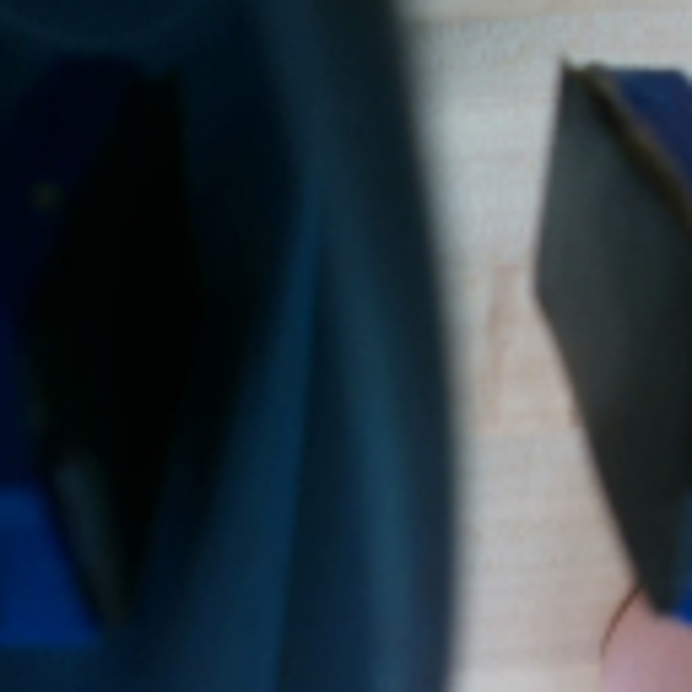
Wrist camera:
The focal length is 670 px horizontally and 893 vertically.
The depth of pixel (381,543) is 5.7 in.
